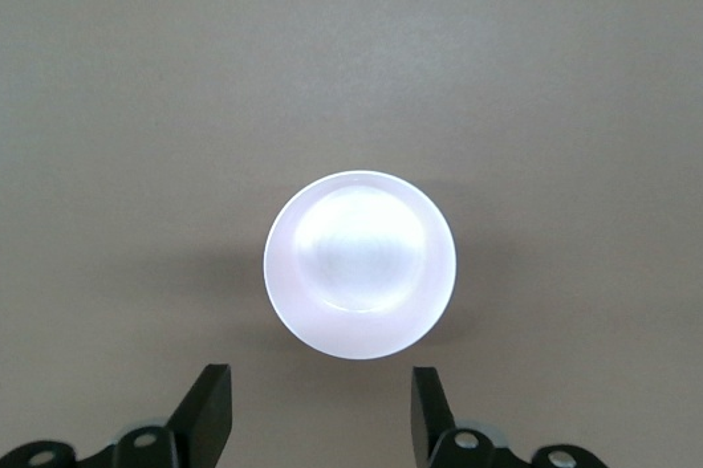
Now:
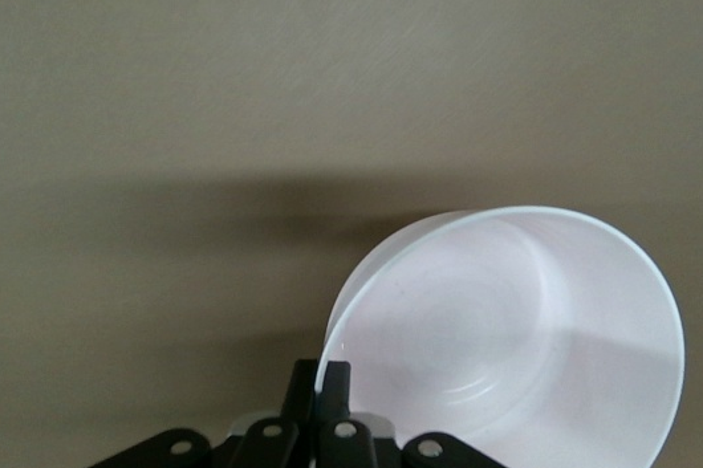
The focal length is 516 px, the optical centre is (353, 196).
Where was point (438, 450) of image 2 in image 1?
on the gripper
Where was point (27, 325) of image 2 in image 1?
[189, 192]
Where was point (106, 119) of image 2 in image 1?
[243, 67]
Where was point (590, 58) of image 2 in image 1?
[524, 30]
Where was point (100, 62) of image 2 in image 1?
[241, 34]
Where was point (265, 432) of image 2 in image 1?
on the gripper
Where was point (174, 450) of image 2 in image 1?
on the gripper
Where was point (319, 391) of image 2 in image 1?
on the gripper
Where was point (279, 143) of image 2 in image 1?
[342, 81]
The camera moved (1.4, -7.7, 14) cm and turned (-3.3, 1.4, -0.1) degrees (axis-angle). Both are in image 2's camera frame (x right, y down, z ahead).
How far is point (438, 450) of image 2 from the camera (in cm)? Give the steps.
Match in image 1: it moves with the camera, so can't triangulate
Estimated depth ~ 10.7 cm
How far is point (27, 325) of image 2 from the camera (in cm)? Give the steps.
Match in image 1: (189, 192)
Lens distortion: small
Corrected for the turn = (189, 192) rotated by (3.3, -1.4, 0.1) degrees = (175, 162)
Parallax in y = 162 - 325 = -163 px
Pixels from centre = 162 - 196 = -34 px
Depth = (focal length * move down - pixels from centre * move ahead) / parallax = (516 * (-7.7) - (-34) * 14) / (-163) = (-3973.2 - (-476)) / (-163) = -3497.2 / (-163) = 21.5 cm
